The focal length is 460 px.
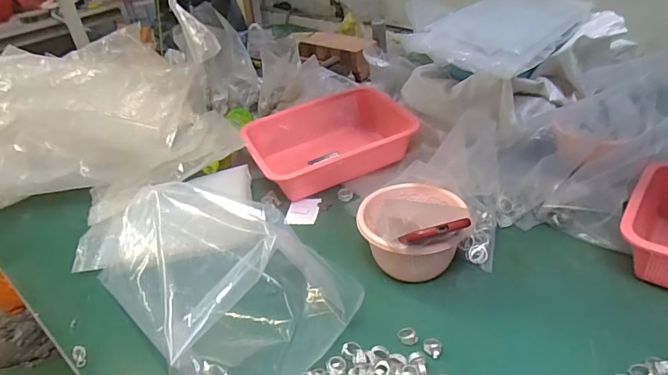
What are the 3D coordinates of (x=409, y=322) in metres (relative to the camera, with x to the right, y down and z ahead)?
(0.096, 0.172, 0.590)

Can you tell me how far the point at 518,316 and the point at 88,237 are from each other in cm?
65.1

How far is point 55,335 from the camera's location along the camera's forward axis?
618 millimetres

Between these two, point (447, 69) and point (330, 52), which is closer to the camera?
point (447, 69)

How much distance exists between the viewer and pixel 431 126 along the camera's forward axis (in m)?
0.895

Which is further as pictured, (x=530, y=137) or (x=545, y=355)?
(x=530, y=137)

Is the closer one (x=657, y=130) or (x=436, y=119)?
(x=657, y=130)

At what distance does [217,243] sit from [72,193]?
411 mm

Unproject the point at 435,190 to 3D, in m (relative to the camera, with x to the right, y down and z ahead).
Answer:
(0.150, 0.005, 0.680)

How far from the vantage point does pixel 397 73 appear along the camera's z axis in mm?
1090

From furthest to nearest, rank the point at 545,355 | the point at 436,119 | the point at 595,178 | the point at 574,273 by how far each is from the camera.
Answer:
the point at 436,119
the point at 595,178
the point at 574,273
the point at 545,355

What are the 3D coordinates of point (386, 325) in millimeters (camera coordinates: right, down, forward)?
(67, 175, 589)

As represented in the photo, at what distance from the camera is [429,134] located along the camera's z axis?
0.898 metres

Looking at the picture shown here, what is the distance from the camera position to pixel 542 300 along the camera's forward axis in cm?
58.5

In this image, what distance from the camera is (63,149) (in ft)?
2.758

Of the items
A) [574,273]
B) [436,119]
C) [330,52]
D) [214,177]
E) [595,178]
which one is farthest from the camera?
[330,52]

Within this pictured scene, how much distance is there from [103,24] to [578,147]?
7.953ft

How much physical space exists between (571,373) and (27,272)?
765 millimetres

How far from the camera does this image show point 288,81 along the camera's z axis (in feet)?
3.444

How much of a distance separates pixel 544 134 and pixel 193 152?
2.081 feet

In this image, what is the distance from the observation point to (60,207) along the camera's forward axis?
0.853m

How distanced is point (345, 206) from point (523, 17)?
0.632m

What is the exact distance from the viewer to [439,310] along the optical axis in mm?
600
